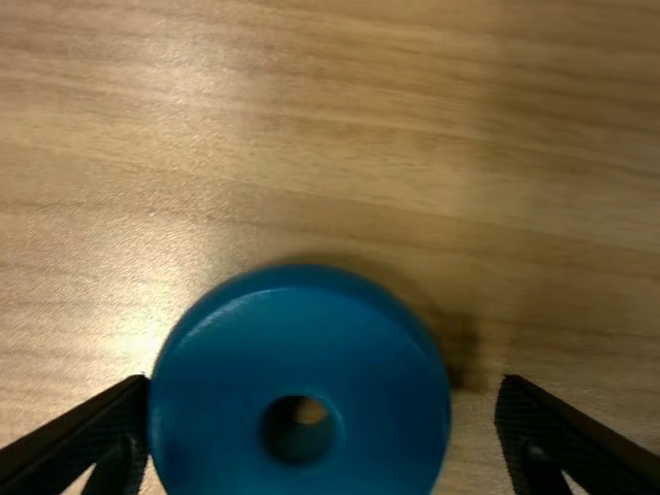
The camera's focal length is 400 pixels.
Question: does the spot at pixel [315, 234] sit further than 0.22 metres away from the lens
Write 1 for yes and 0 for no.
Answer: 0

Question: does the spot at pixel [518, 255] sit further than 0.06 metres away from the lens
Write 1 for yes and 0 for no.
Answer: 1

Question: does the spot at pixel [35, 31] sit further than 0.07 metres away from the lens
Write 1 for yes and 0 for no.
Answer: 1

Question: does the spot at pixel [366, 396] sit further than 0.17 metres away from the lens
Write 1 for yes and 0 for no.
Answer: 0

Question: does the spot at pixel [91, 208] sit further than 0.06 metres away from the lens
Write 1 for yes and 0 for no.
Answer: 1

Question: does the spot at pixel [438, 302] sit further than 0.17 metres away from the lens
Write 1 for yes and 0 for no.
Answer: 0

